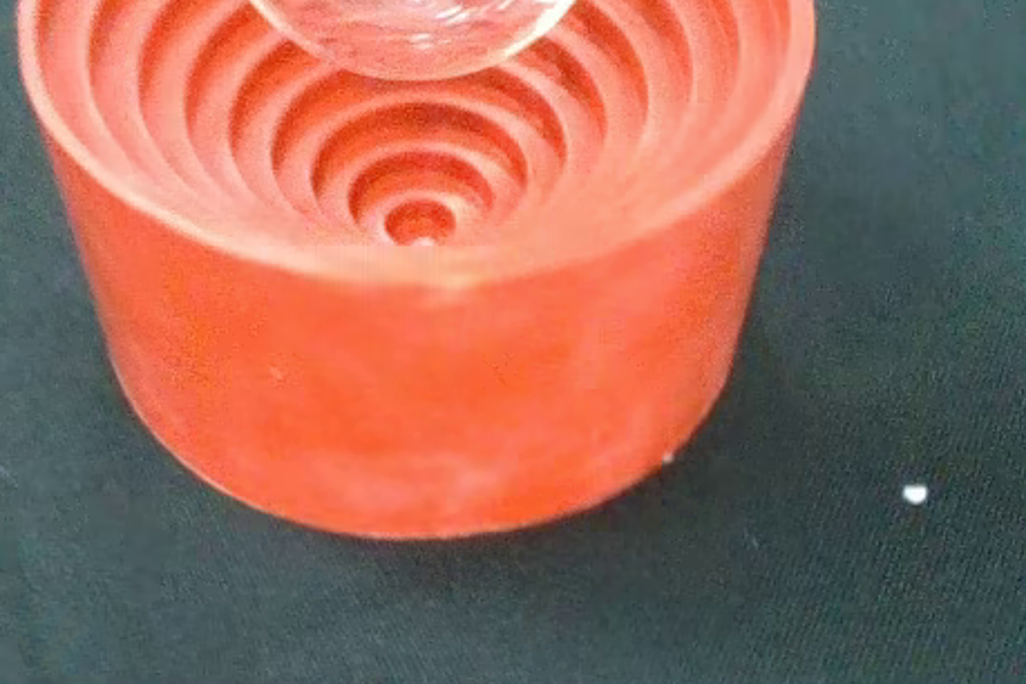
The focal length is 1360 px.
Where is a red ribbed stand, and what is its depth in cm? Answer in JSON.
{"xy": [425, 262], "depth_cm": 13.7}
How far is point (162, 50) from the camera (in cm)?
17.4
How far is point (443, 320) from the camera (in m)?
0.140
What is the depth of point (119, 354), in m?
0.175
